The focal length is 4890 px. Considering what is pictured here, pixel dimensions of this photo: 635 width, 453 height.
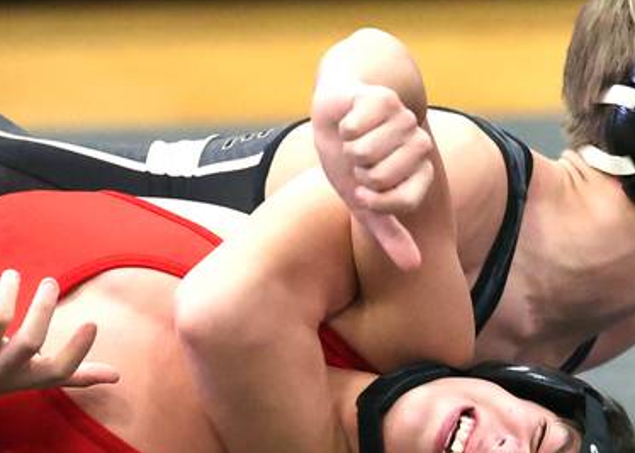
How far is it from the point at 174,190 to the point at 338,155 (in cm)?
158

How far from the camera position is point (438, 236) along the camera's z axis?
203 inches

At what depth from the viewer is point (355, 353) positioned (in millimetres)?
5382

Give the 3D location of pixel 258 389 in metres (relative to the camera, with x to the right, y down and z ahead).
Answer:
(-0.06, 0.17, 5.11)

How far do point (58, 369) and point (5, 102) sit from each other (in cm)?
1080

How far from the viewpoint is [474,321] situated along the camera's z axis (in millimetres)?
5594

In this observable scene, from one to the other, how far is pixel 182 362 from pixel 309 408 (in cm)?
26

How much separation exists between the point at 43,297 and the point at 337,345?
1.86 feet

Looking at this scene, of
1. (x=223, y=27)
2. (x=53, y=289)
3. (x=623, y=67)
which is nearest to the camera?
(x=53, y=289)

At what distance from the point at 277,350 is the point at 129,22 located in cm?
1470

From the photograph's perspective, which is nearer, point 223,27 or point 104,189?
point 104,189

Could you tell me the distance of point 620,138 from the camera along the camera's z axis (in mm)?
5752

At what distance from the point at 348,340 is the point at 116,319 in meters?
0.27

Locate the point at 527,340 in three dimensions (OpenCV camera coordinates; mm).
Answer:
(256, 139, 5972)

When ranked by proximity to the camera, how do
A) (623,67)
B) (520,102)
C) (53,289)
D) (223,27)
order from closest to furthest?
(53,289), (623,67), (520,102), (223,27)

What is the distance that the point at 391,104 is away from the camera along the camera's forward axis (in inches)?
184

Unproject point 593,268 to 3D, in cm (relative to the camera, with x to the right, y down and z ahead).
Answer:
(33, 5, 588)

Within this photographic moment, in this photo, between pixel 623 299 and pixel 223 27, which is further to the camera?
pixel 223 27

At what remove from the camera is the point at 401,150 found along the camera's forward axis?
467 cm

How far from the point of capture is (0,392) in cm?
498

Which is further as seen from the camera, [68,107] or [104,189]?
[68,107]

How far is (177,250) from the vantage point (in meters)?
5.61

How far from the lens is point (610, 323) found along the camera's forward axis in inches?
239
